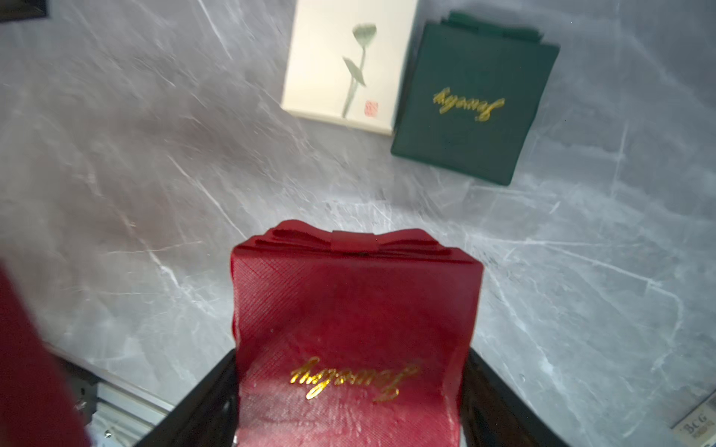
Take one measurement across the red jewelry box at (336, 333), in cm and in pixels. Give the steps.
Actual size ≈ 7.4 cm
Edges: (234, 333), (471, 333)
Size in the image = 471 − 234 = 237 px
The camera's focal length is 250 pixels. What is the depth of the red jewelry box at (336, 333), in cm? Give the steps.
Distance from the camera = focal length × actual size / size in the image = 250 × 7.4 / 237 = 7.8 cm
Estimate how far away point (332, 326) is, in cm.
7.8
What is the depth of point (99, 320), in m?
0.32
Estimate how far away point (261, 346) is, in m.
0.08
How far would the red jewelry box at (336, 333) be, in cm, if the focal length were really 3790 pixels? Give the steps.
Distance from the camera = focal length × actual size / size in the image = 3790 × 7.4 / 237 = 118.3 cm
